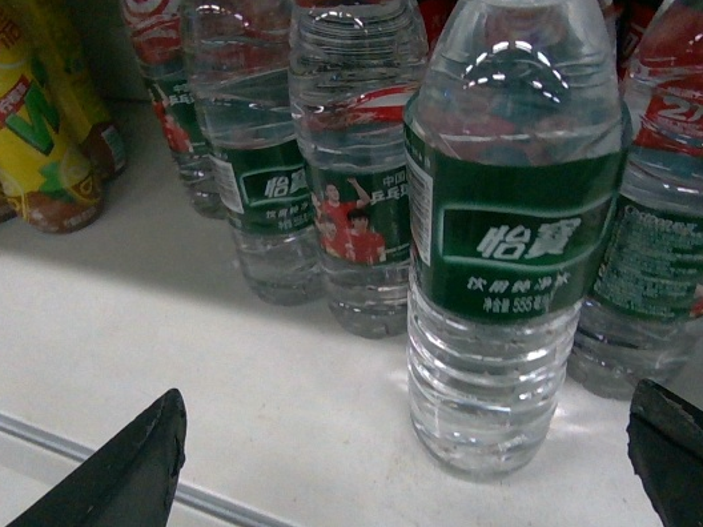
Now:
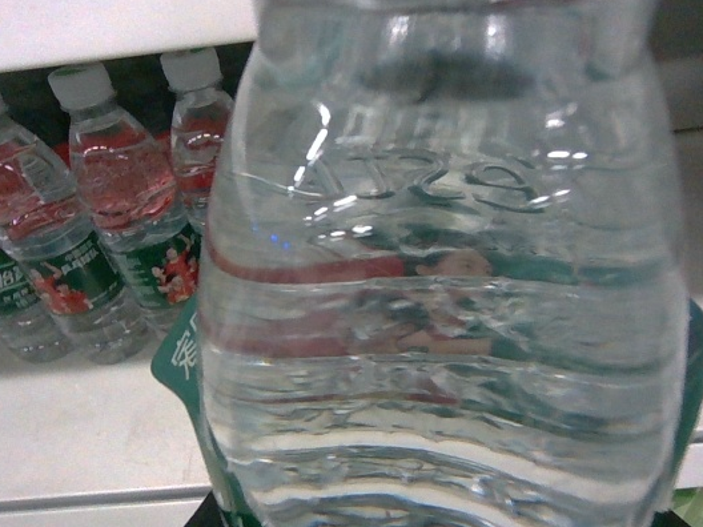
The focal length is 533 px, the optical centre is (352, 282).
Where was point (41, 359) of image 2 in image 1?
[277, 301]
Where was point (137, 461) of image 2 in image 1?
[399, 511]
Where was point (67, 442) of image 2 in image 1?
[299, 436]
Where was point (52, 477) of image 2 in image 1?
[276, 484]
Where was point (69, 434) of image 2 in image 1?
[304, 425]
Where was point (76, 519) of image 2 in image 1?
out of view
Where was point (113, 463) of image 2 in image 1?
[363, 500]
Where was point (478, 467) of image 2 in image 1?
moved
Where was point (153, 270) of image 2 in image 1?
hidden
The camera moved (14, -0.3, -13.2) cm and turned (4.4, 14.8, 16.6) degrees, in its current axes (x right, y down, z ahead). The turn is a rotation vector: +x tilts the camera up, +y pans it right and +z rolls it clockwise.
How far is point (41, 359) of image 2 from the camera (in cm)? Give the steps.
In image 1: (277, 301)
Lens distortion: small
Corrected for the turn = (277, 301) rotated by (-4.4, -14.8, -16.6) degrees = (144, 388)
Shift in x = 144 - 41 = 103 px
Pixels from centre = 144 - 352 = -208 px
Depth = (focal length × move right - pixels from centre × move ahead) / shift = (533 × 14 - (-208) × (-13.2)) / 103 = (7462 - 2745.6) / 103 = 4716.4 / 103 = 45.8 cm
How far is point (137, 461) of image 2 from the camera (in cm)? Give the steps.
In image 1: (399, 511)
Lens distortion: small
Corrected for the turn = (399, 511) rotated by (-4.4, -14.8, -16.6) degrees = (334, 556)
Shift in x = 334 - 137 = 197 px
Pixels from centre = 334 - 352 = -18 px
Depth = (focal length × move right - pixels from centre × move ahead) / shift = (533 × 14 - (-18) × (-13.2)) / 197 = (7462 - 237.6) / 197 = 7224.4 / 197 = 36.7 cm
